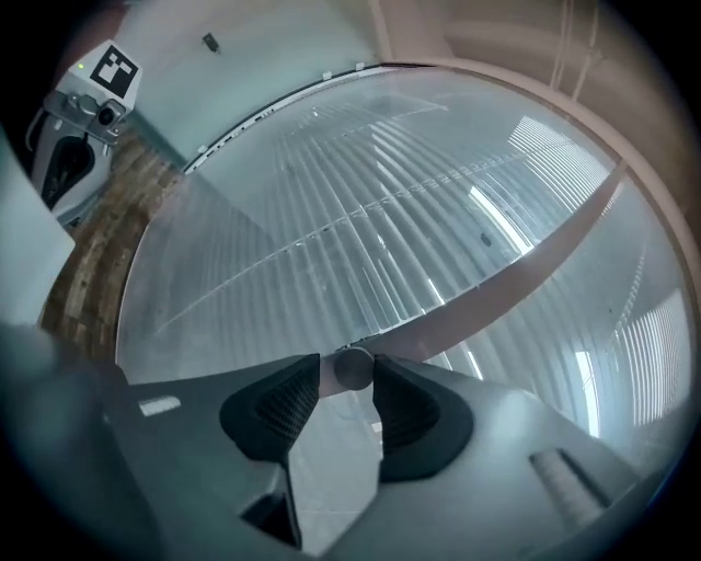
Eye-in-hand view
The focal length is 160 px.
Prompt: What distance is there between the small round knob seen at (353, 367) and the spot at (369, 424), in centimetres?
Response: 7.7 cm

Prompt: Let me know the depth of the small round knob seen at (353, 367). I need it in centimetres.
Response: 10.0 cm

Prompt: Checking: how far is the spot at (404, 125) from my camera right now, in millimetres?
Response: 271 mm

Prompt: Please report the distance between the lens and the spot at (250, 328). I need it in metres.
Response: 0.197 m

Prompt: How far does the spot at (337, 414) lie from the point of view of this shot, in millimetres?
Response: 126 mm

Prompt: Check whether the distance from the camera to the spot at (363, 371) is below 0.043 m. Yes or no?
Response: No

